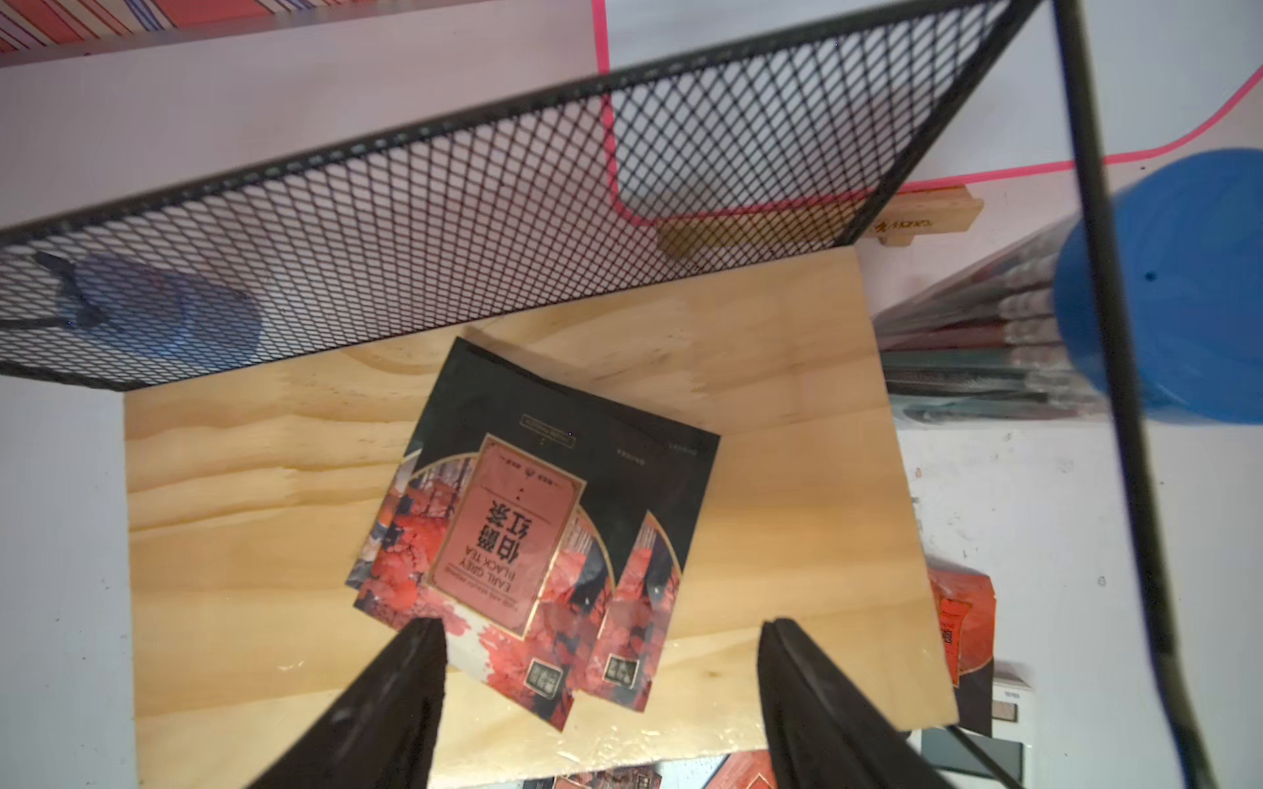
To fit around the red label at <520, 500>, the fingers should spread 3.7 cm.
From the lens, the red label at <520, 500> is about 15.3 cm away.
